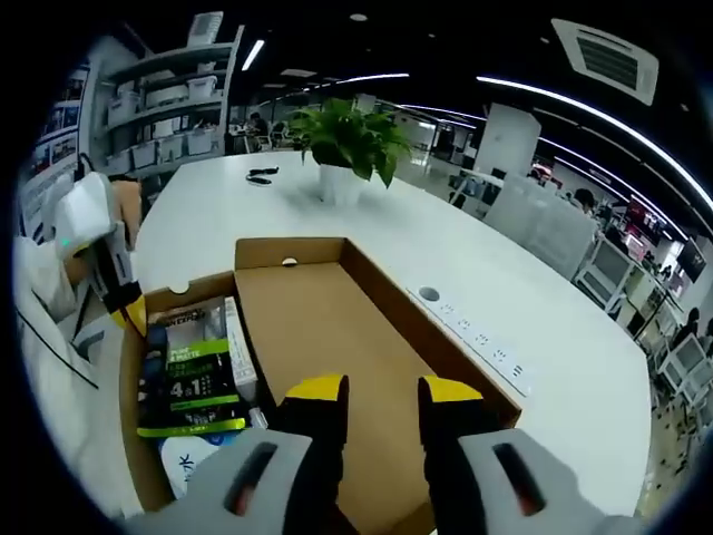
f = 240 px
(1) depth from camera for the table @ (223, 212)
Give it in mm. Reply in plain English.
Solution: About 549 millimetres from the camera.
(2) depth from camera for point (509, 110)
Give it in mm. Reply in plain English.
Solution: About 3804 millimetres from the camera.
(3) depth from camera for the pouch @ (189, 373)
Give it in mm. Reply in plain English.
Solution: About 148 millimetres from the camera.
